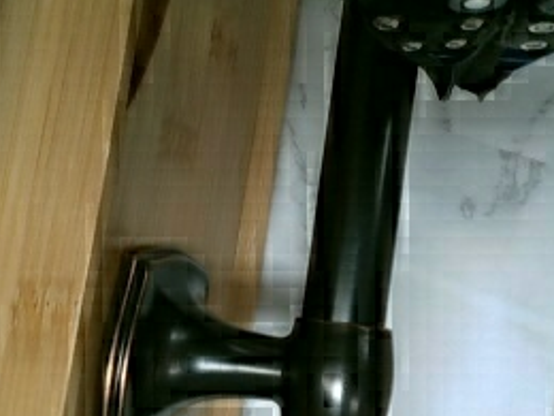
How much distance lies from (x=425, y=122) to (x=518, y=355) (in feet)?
0.272

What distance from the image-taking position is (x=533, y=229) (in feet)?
0.687

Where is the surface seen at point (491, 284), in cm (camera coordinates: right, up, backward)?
(7.1, -2.5, -21.2)

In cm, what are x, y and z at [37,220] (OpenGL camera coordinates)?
(-4.7, -0.3, -13.3)

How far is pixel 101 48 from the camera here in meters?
0.134

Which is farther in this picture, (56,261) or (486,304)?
(486,304)

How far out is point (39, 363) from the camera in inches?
5.08

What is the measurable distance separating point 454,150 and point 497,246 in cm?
3.5

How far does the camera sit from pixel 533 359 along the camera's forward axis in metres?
0.206

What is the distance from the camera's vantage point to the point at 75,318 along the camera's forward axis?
0.420 ft

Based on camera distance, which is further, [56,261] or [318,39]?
[318,39]

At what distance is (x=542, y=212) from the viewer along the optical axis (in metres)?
0.209

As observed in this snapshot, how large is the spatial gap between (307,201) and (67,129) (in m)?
0.109

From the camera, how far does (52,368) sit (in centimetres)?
12.8

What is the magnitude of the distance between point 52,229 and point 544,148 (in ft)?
0.504

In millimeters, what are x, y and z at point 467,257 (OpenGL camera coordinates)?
(63, -16, -215)

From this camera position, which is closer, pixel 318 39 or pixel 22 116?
pixel 22 116

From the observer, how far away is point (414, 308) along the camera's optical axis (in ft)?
0.715

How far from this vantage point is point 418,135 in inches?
8.74

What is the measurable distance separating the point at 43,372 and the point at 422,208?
0.441ft
